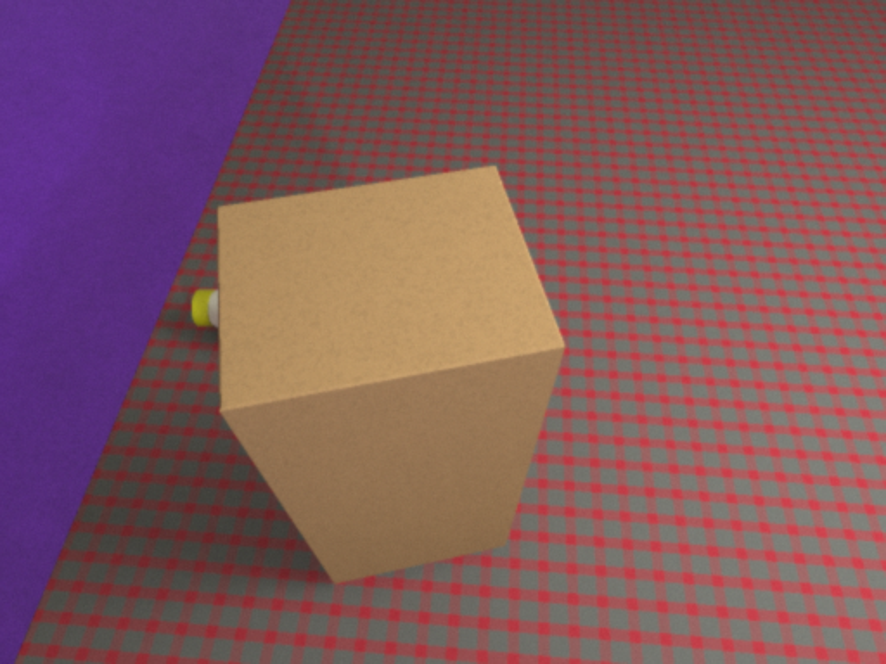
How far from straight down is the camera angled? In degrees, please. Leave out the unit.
34
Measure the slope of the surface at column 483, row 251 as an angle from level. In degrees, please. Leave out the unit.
0
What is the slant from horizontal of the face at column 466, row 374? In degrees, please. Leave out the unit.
89
